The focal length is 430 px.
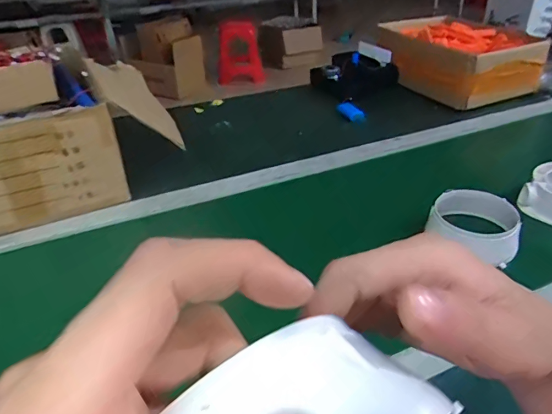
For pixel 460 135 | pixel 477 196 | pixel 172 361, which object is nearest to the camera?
pixel 172 361

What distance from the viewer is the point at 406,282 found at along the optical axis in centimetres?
16.6

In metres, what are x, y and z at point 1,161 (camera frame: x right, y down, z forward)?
(-0.375, -0.063, 0.613)

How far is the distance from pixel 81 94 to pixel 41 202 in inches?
8.85

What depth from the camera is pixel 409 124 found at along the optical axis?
41.91 inches

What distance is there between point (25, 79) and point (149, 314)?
2.572 ft

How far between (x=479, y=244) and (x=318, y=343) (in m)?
0.507

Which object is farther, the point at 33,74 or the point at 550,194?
the point at 33,74

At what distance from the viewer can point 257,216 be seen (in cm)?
111.8

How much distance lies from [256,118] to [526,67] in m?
0.640

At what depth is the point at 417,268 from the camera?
0.169 m

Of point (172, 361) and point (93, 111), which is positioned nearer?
point (172, 361)

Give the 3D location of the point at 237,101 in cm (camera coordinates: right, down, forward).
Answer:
(-9.2, -25.5, 105.5)

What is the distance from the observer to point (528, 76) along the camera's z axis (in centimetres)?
100.8

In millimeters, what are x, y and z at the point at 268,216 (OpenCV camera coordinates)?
(-17, 25, 1114)

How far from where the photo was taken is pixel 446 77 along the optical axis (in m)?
0.982

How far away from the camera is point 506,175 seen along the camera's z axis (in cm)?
106.2

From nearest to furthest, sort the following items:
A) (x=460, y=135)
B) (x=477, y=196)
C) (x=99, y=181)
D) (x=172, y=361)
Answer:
(x=172, y=361), (x=477, y=196), (x=99, y=181), (x=460, y=135)

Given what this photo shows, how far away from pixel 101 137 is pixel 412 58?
0.742 metres

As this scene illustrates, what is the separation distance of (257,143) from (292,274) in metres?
0.959

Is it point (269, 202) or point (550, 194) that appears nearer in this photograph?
point (550, 194)

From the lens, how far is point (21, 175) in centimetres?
63.3

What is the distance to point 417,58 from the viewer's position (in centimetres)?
101.2
